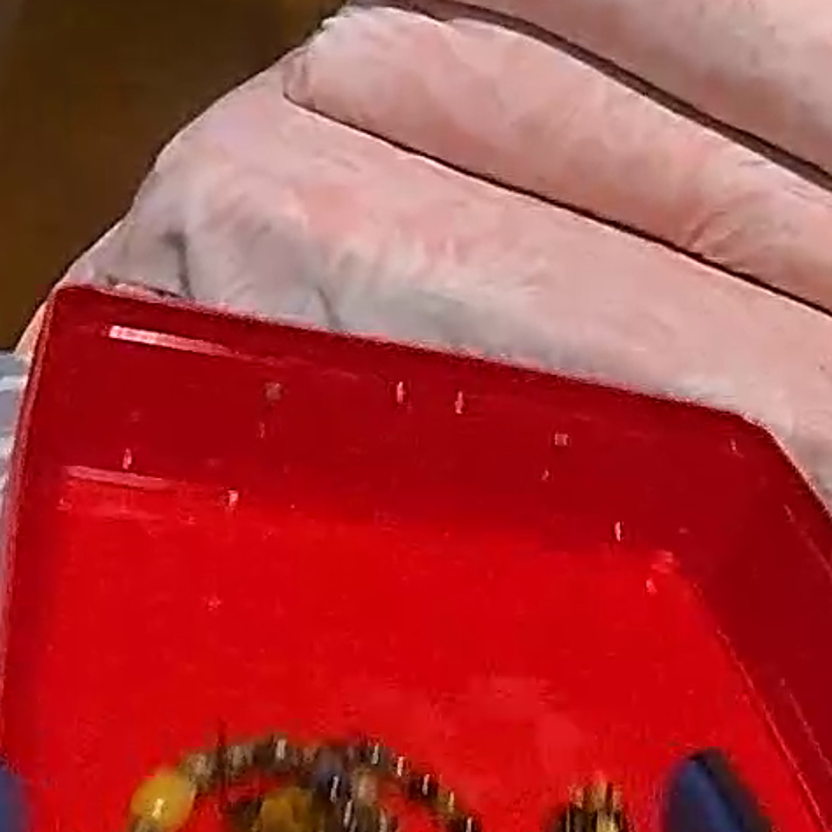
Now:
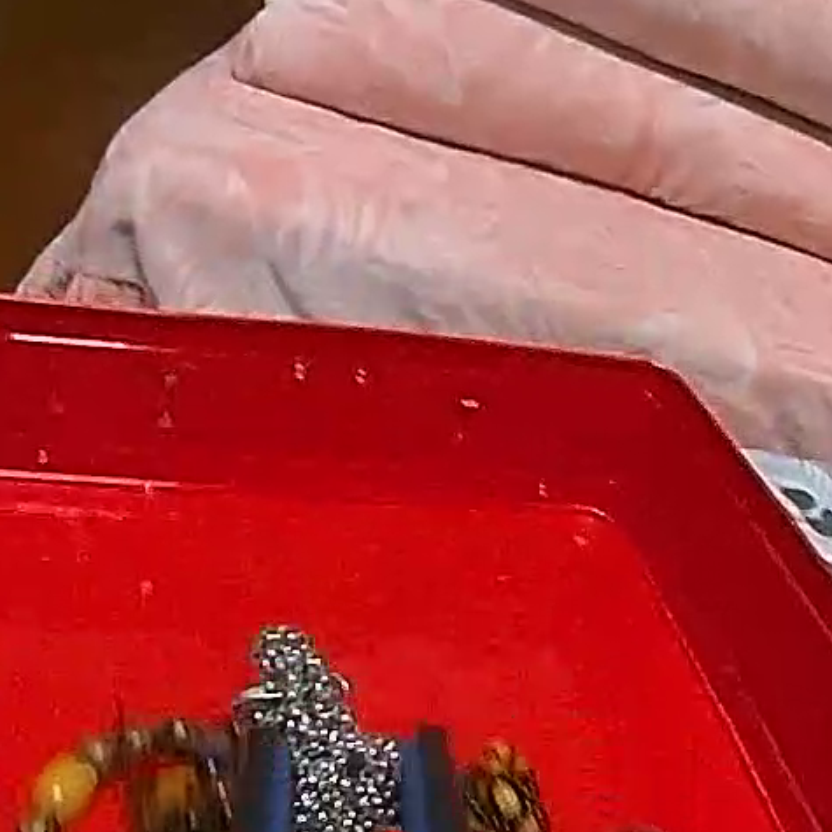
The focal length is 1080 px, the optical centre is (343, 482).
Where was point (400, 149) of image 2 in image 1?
[451, 185]
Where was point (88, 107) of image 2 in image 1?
[117, 119]
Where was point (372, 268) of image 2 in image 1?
[421, 303]
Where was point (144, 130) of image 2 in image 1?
[197, 143]
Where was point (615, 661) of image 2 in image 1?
[689, 706]
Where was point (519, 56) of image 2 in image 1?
[574, 102]
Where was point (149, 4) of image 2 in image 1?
[182, 21]
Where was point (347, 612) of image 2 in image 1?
[433, 644]
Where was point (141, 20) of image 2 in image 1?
[173, 36]
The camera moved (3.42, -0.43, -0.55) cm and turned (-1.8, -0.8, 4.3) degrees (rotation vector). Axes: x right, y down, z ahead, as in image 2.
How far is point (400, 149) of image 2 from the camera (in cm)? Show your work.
Match in image 1: (451, 185)
Lens distortion: too large to triangulate
Estimated depth: about 88.8 cm
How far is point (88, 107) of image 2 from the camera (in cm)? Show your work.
Match in image 1: (117, 119)
Lens distortion: too large to triangulate
Estimated depth: about 212.4 cm
